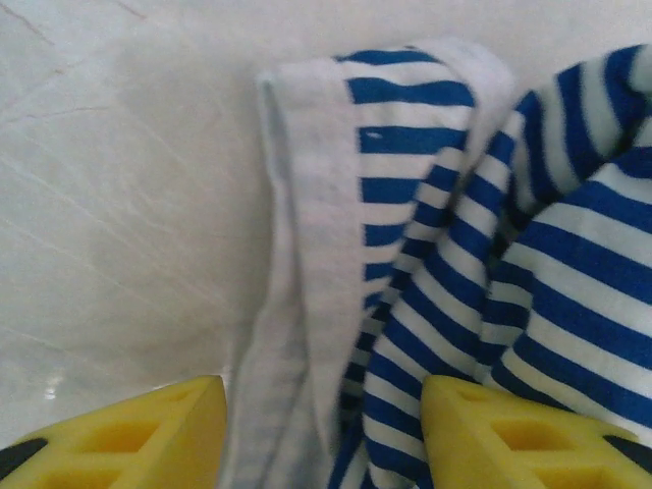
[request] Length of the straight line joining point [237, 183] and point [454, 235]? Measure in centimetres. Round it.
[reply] 5
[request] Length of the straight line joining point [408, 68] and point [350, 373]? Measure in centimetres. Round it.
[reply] 7
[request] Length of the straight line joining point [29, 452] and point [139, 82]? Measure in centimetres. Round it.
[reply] 7
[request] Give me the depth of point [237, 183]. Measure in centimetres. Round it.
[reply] 9
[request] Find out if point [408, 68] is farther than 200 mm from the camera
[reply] nope
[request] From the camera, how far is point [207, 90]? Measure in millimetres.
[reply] 81
